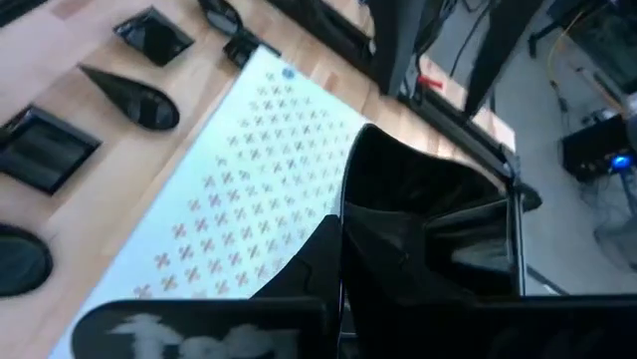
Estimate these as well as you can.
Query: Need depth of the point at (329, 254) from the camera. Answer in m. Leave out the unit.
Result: 0.08
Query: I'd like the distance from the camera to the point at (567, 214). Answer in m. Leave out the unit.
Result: 2.57
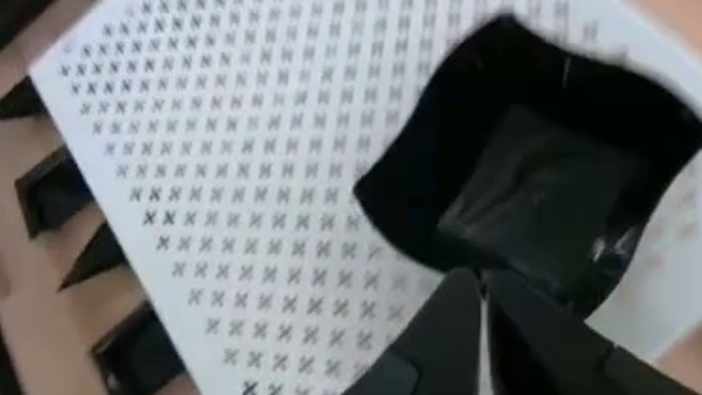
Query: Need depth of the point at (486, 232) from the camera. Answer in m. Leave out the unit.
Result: 0.20
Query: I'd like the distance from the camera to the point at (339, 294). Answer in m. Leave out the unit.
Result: 0.24
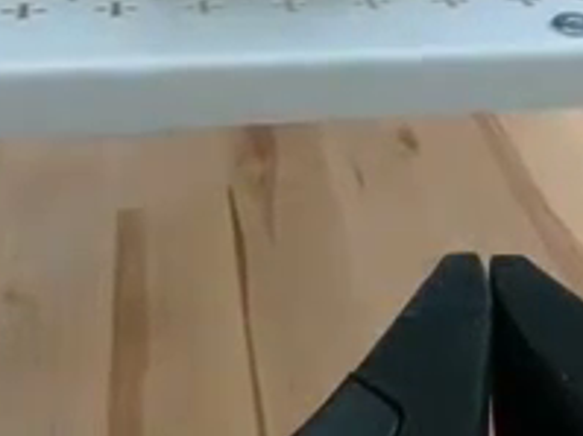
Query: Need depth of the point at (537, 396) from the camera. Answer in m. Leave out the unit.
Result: 0.09
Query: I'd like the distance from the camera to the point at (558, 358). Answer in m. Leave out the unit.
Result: 0.08
